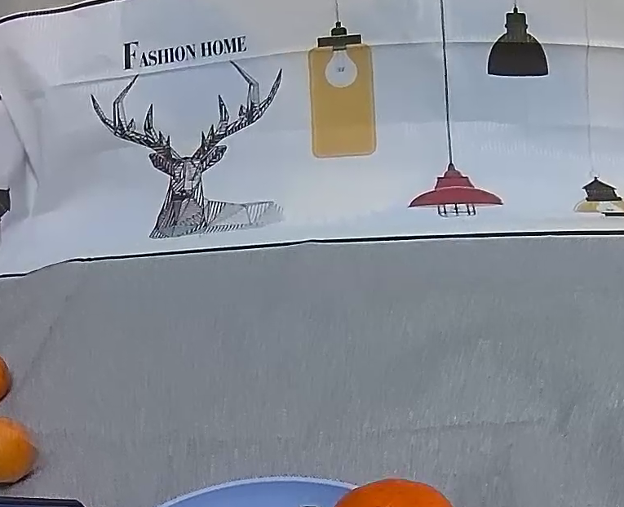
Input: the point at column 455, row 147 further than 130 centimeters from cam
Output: No.
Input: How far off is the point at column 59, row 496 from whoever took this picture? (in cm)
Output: 30.7
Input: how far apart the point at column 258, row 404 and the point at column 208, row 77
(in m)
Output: 0.380
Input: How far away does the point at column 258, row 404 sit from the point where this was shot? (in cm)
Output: 35.1
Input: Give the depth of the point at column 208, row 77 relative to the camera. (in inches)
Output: 23.9
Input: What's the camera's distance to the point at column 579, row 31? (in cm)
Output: 52.9
